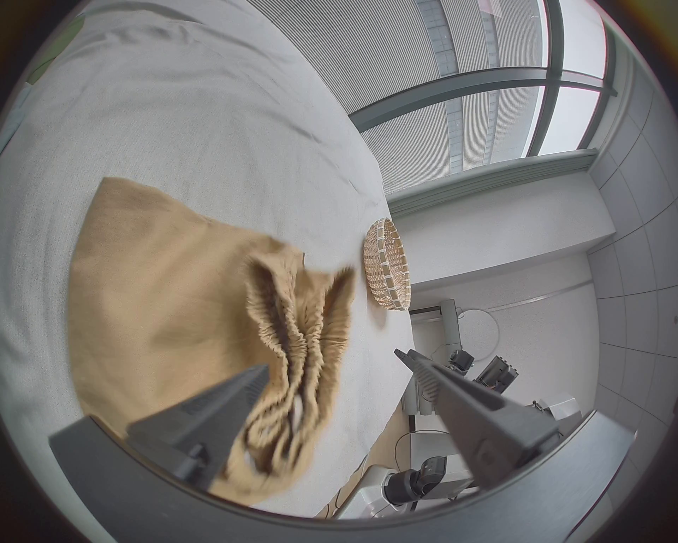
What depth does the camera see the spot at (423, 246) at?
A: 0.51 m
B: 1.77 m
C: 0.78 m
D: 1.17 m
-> B
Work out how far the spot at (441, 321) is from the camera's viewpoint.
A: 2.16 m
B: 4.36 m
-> A
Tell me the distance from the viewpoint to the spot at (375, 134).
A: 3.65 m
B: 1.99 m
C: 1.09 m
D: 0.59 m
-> C
